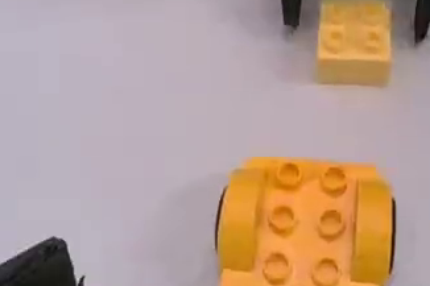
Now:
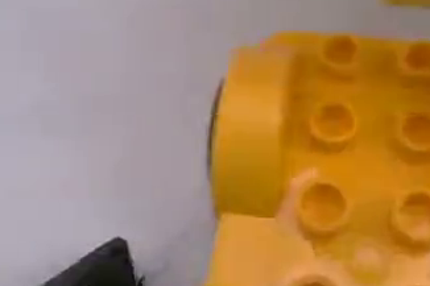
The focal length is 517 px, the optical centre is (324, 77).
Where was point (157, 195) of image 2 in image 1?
[184, 259]
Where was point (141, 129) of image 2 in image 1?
[172, 216]
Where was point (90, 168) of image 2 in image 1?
[143, 242]
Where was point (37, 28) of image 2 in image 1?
[101, 147]
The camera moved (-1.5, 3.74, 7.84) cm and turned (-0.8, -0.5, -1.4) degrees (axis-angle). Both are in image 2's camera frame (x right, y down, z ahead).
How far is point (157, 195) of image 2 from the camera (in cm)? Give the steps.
Same point in image 1: (184, 259)
Lens distortion: small
Corrected for the turn = (184, 259) rotated by (0.8, 0.5, 1.4) degrees = (185, 247)
Shift in y = 247 − 195 = 52 px
Pixels from centre = 247 − 77 = 170 px
Depth = (focal length × move down − pixels from centre × move ahead) ÷ shift = (517 × 3.74 − 170 × 7.84) ÷ 52 = (1933.58 − 1332.8) ÷ 52 = 600.78 ÷ 52 = 11.6 cm
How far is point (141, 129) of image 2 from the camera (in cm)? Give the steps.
Same point in image 1: (172, 216)
Lens distortion: small
Corrected for the turn = (172, 216) rotated by (0.8, 0.5, 1.4) degrees = (174, 204)
Shift in y = 204 − 129 = 75 px
Pixels from centre = 204 − 77 = 127 px
Depth = (focal length × move down − pixels from centre × move ahead) ÷ shift = (517 × 3.74 − 127 × 7.84) ÷ 75 = (1933.58 − 995.68) ÷ 75 = 937.9 ÷ 75 = 12.5 cm
